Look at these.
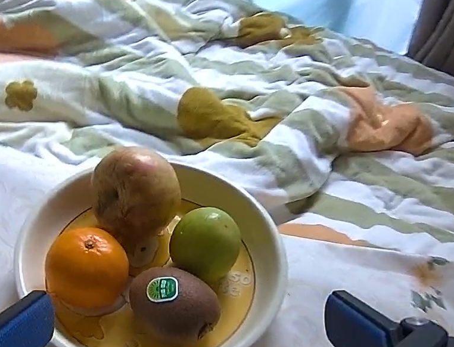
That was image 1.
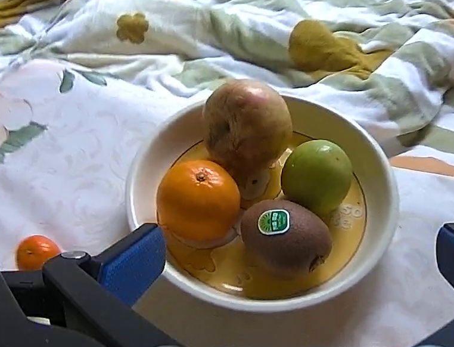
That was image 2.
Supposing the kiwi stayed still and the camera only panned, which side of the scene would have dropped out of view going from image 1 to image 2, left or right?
Right.
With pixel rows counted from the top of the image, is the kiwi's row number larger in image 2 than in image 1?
No.
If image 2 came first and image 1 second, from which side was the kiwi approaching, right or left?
Right.
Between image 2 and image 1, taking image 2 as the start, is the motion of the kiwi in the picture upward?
No.
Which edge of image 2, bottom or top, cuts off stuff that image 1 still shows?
Top.
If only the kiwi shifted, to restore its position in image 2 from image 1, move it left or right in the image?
Right.
